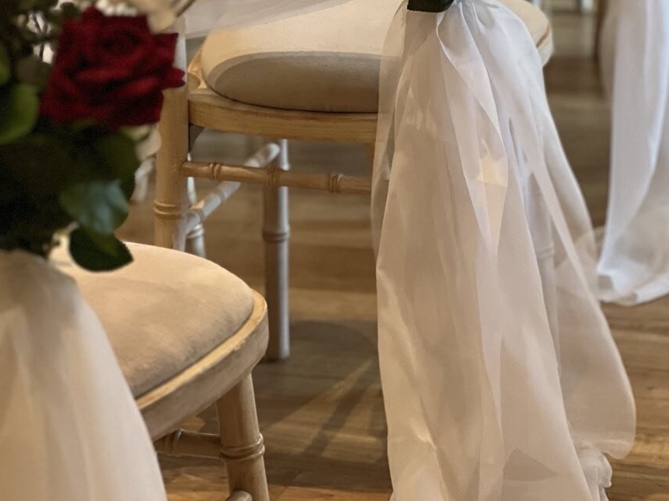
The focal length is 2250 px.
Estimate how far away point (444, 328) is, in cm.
224.0
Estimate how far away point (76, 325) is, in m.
1.809
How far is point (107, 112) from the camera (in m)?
1.723
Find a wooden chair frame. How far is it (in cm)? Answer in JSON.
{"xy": [246, 116], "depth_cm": 240.5}
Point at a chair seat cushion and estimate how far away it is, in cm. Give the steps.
Pixel: (321, 53)
Edges: (204, 78), (541, 12)
Size in pixels = sqrt((541 - 204)**2 + (78 - 12)**2) = 343 px
True size ~ 36.8 cm
Depth = focal length * true size / size in pixels = 2250 * 36.8 / 343 = 241.4 cm
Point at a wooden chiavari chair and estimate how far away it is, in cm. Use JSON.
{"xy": [280, 36], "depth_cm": 243.9}
